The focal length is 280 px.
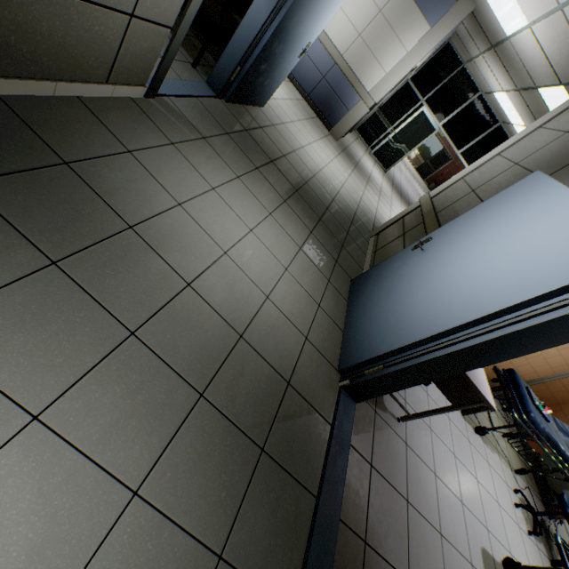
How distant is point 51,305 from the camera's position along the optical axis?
1302 mm

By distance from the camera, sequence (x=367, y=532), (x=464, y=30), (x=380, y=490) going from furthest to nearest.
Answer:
(x=464, y=30) > (x=380, y=490) > (x=367, y=532)

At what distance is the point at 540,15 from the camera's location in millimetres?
3713

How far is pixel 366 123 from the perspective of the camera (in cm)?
955

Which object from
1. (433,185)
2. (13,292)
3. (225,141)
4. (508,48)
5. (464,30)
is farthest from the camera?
(433,185)

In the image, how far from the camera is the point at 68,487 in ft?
3.49

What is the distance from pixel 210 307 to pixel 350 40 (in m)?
7.00

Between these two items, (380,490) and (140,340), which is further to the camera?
(380,490)

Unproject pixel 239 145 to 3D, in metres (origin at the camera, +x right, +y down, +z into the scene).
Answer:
(-0.53, -1.64, 3.36)

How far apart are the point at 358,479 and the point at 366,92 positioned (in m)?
7.26

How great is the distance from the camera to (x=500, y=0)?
4.37 meters

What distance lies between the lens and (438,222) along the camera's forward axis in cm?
352

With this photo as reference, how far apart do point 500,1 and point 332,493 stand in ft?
22.8

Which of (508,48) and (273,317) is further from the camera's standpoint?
(508,48)

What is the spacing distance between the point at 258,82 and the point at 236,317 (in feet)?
11.0

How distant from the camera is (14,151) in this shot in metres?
1.52

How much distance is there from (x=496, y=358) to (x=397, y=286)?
1.06m

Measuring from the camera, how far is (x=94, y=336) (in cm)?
136

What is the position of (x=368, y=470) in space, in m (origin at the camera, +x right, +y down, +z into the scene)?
(0.66, 1.46, 2.23)

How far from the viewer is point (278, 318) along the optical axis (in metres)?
2.35

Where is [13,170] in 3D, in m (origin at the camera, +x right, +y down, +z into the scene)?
(-1.40, -0.59, 1.47)

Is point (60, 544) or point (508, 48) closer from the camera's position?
point (60, 544)

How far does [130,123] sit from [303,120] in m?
4.52
